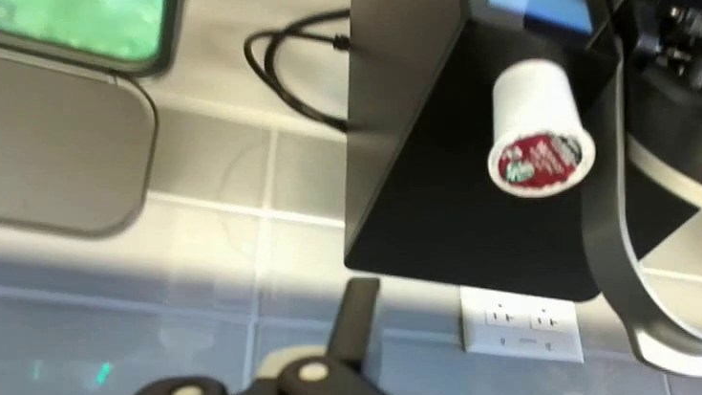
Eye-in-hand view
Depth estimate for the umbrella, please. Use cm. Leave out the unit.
no umbrella in view
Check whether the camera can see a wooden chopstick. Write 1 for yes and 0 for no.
0
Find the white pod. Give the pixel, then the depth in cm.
(539, 124), 28.6 centimetres
